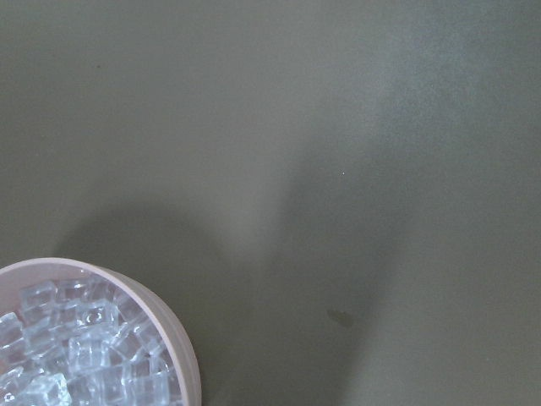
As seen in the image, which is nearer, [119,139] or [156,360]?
[156,360]

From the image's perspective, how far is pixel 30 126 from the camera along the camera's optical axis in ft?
1.281

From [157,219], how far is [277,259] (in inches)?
4.53

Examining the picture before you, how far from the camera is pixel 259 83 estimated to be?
0.349 metres

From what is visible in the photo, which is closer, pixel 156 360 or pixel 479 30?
pixel 156 360

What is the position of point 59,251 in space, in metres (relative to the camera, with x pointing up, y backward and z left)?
(-0.047, -0.367, 0.199)

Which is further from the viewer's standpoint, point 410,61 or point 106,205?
point 106,205

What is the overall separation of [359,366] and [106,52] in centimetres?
36.7

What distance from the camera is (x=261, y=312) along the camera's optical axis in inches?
12.73

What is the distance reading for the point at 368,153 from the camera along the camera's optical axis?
1.058 ft

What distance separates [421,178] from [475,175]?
4.0 centimetres

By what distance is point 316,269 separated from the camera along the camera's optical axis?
31.9 cm

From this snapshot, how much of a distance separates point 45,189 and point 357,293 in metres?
0.308

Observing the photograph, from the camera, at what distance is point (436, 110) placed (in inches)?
12.45

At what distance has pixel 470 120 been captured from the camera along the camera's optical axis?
31.0 centimetres

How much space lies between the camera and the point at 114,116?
37.3 centimetres

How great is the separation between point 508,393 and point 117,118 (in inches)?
15.63

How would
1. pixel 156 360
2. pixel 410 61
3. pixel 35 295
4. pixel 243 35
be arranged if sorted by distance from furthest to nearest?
1. pixel 243 35
2. pixel 410 61
3. pixel 35 295
4. pixel 156 360

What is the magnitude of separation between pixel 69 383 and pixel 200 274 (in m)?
0.122

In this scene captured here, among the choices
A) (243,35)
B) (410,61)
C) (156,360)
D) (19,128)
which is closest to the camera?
(156,360)

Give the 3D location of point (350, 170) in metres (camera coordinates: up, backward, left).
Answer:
(0.026, -0.324, -0.065)

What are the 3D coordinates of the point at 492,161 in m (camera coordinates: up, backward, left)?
(0.032, -0.303, -0.172)

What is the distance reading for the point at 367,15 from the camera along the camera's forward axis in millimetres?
337
